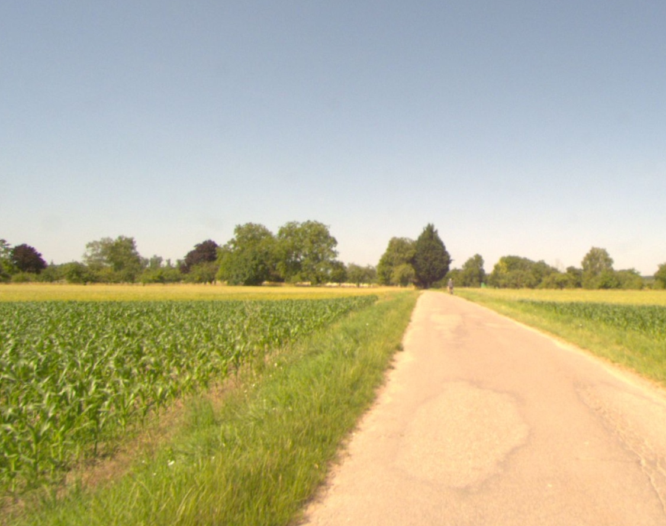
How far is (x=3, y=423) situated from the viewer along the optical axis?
697 centimetres

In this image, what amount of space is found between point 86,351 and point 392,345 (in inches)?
233

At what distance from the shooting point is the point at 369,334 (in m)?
12.8

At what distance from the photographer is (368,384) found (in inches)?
293

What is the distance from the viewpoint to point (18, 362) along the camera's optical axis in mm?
10547

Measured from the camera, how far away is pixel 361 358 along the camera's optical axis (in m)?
8.67

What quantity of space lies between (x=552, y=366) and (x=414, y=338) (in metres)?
4.91

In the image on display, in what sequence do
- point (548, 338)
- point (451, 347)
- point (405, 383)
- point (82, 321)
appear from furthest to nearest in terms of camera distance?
point (82, 321)
point (548, 338)
point (451, 347)
point (405, 383)

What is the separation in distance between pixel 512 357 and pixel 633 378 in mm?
2726

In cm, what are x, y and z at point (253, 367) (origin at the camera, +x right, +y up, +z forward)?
(-118, -174, 961)

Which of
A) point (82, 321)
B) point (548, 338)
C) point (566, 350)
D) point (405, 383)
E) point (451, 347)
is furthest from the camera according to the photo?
point (82, 321)

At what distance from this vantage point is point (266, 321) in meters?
19.3

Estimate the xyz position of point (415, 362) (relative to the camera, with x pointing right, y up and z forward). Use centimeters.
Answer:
(158, -185, 991)

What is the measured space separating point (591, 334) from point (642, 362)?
3885mm

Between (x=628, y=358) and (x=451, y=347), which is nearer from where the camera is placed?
(x=628, y=358)

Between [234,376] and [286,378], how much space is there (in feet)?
4.98

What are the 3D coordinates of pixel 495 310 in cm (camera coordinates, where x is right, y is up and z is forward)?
(729, -216, 2311)

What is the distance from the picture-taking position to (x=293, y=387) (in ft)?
22.5

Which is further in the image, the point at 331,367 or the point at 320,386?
the point at 331,367

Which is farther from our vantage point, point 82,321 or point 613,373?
point 82,321

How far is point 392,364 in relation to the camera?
31.6 feet

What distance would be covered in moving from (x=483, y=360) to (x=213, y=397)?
445 centimetres

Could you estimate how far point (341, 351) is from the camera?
29.9 ft
